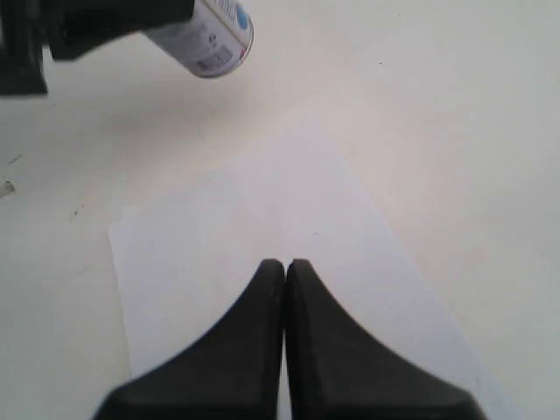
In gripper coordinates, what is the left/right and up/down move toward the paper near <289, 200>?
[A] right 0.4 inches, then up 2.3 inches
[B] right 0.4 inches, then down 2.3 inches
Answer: B
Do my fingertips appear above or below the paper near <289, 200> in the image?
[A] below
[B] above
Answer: A
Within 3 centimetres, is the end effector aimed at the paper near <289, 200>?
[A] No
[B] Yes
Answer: A
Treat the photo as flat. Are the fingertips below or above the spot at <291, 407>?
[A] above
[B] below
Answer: A
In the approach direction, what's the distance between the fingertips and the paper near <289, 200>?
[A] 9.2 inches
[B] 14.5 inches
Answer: A
